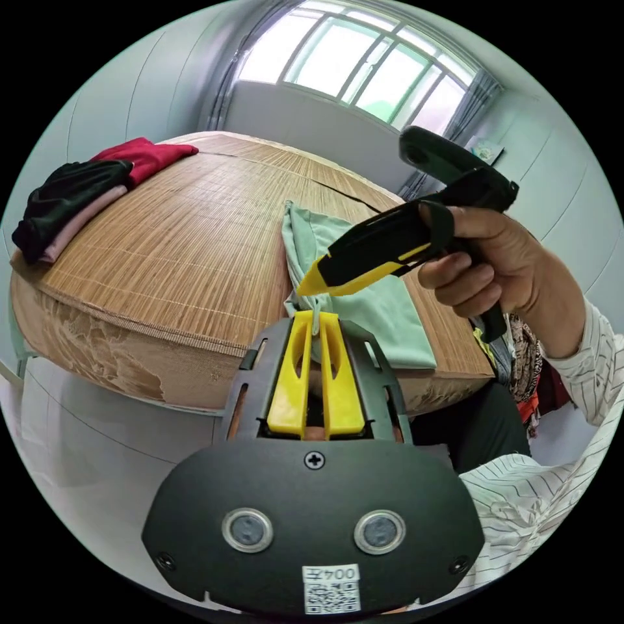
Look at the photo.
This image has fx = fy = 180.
Could you estimate how far the point at <181, 374> is from the camera? Round it.

Approximately 21 cm

what is distance of the point at <194, 243> to the camera
Round it.

Approximately 27 cm

Which has the lower depth value, the point at <167, 277> or the point at <173, 192>?

The point at <167, 277>

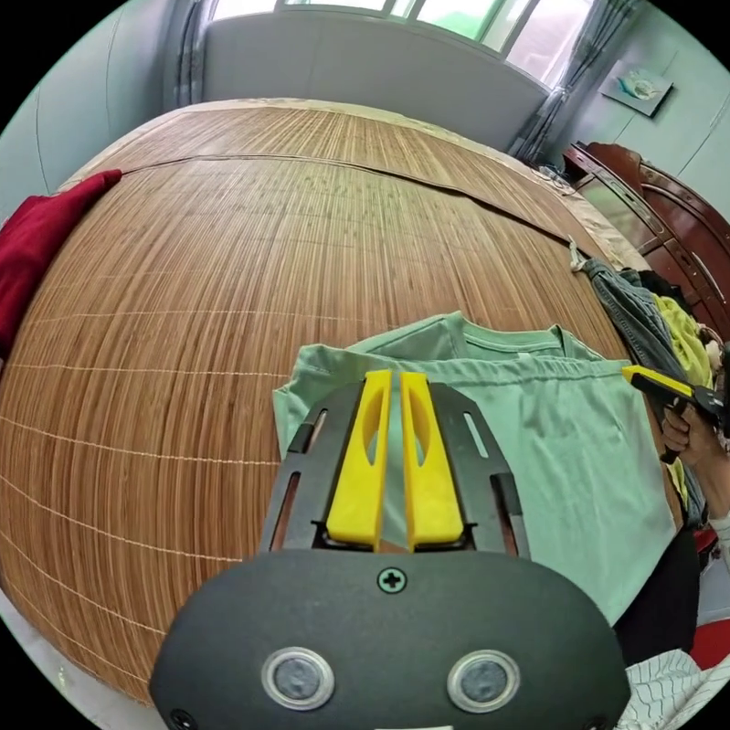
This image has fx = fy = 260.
Could you estimate how far the point at <556, 441> is from the camera? Round it.

Approximately 25 cm

what is distance of the point at <413, 304> to the camera
Round it.

Approximately 31 cm

Which has the lower depth value, the point at <419, 248> or the point at <207, 452>?

The point at <207, 452>

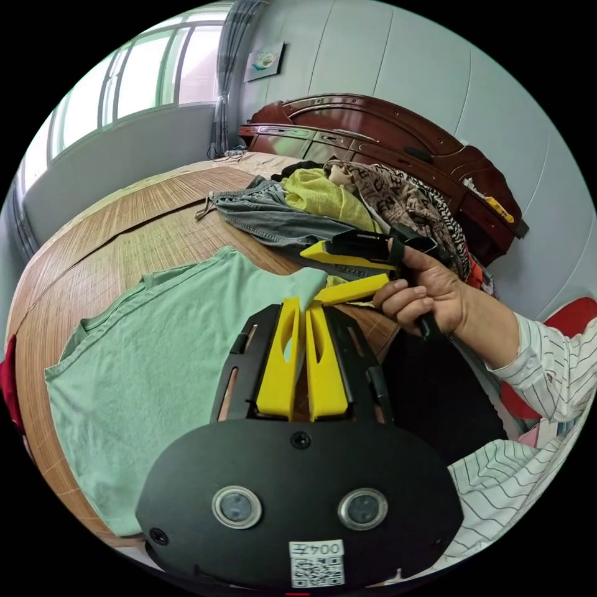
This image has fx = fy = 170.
Could you estimate how far the point at <204, 185> is from the camera? Round it.

Approximately 75 cm

what is distance of the point at <211, 260> to the camera
Round it.

Approximately 38 cm

Which has the lower depth value, the point at <382, 204> or the point at <198, 185>?

The point at <382, 204>

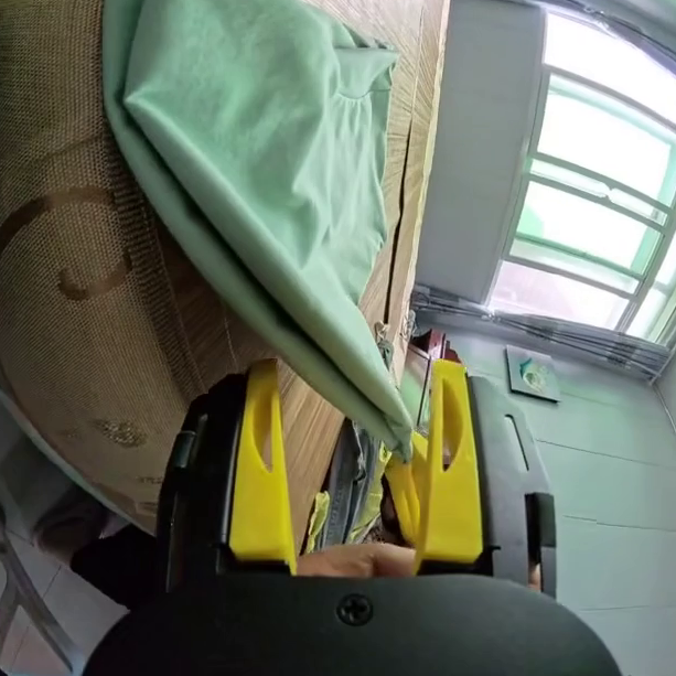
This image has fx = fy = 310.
Could you estimate how far the point at <557, 341> is from the camera? Round it.

Approximately 273 cm

what is distance of the point at <598, 465> to the camera
Round it.

Approximately 186 cm

Which has the lower depth value, the point at <493, 289> or the point at <571, 194>?

The point at <571, 194>

